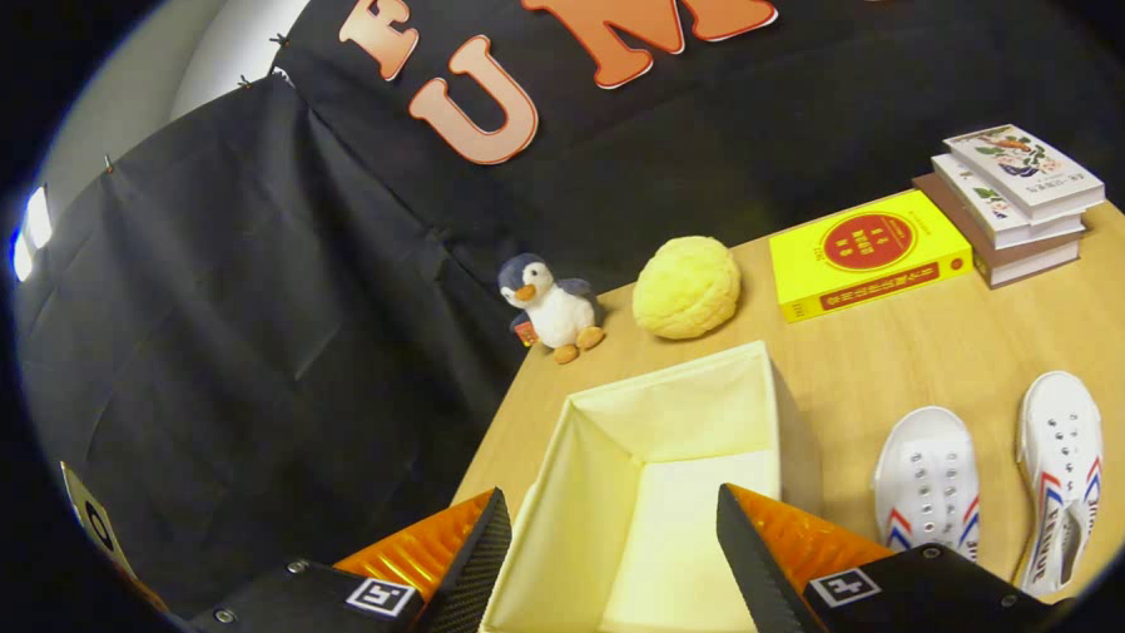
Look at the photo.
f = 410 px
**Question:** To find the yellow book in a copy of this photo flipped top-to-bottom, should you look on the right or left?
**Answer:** Right

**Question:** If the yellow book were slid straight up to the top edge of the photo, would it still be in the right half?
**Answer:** Yes

